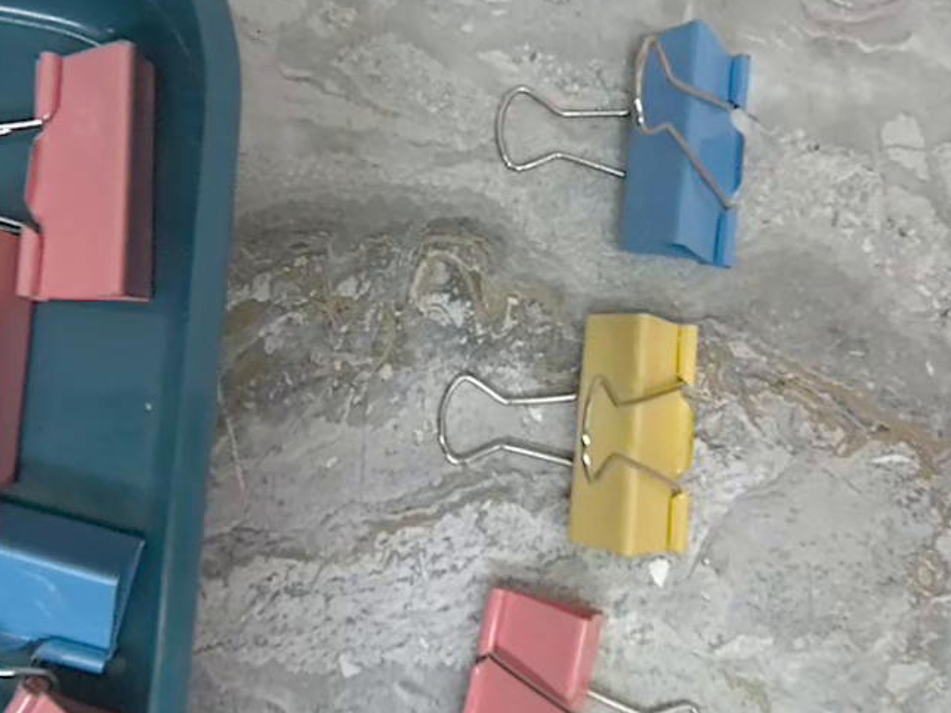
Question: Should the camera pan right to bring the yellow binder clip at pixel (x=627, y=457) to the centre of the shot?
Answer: Yes.

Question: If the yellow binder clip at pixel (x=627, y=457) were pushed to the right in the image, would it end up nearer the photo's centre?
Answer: No.

